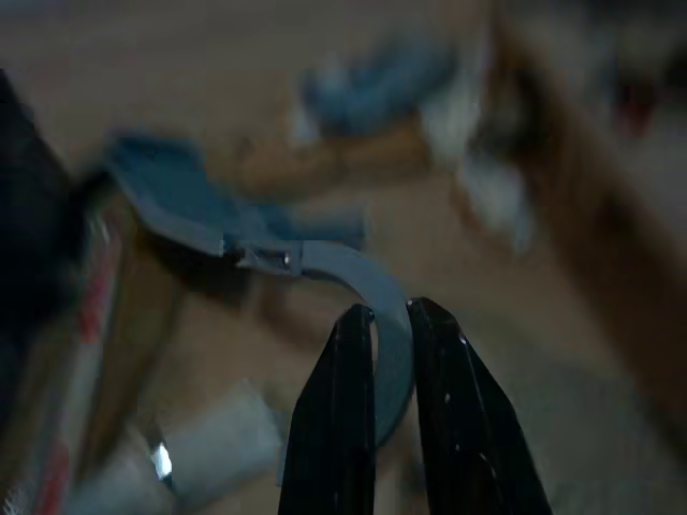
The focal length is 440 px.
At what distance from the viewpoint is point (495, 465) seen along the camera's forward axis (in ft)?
0.205

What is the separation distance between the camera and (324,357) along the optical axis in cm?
8.3

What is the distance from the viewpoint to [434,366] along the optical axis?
0.079 meters

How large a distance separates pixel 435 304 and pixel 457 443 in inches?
1.54

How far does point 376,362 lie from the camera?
0.095 metres

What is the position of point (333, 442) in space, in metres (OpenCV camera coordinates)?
(-0.002, 0.028, 0.065)

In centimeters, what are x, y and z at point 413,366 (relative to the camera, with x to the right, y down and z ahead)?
(1.3, 2.3, 8.9)

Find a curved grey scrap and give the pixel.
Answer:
(370, 295)

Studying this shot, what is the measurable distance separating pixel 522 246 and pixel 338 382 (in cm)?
15.1

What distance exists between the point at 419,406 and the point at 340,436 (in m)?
0.022

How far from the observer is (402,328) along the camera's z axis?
95mm

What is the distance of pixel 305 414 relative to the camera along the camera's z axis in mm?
72

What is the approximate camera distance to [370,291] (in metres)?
0.106

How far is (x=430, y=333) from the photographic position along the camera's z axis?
0.281 ft
